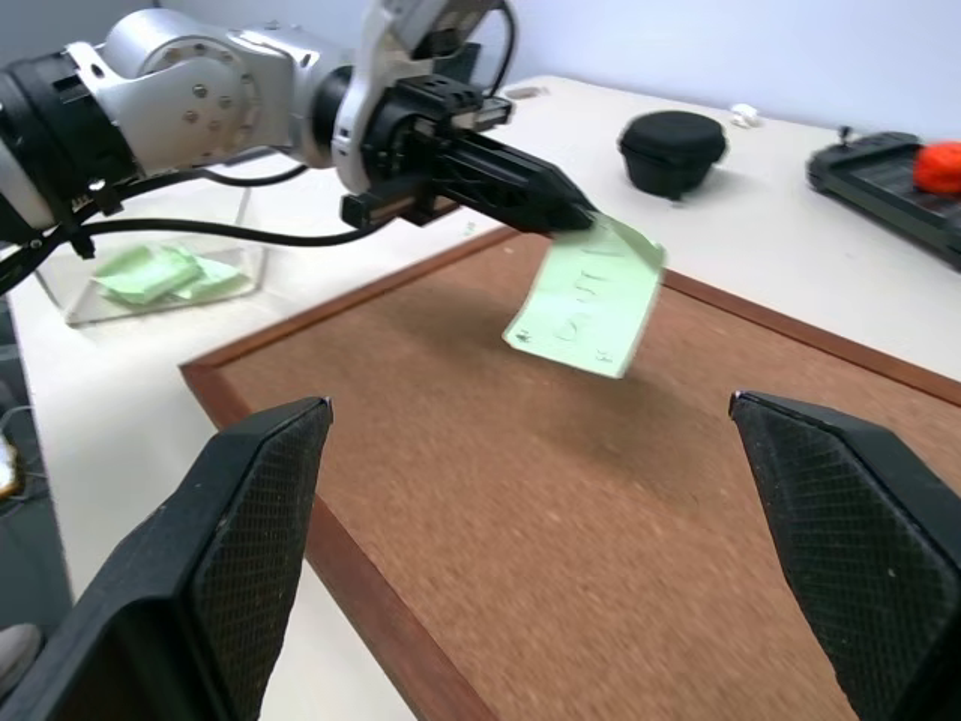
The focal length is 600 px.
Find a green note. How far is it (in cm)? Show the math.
Position in the image: (586, 311)
Endpoints: (539, 271), (645, 324)
Size in the image = √((645 - 539)² + (324 - 271)²) = 119 px
Physical size ≈ 5.3 cm
Depth = focal length · physical size / size in the image = 600 · 5.3 / 119 = 26.7 cm
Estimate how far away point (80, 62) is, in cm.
24.8
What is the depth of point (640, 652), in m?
0.201
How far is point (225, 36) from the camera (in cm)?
26.5
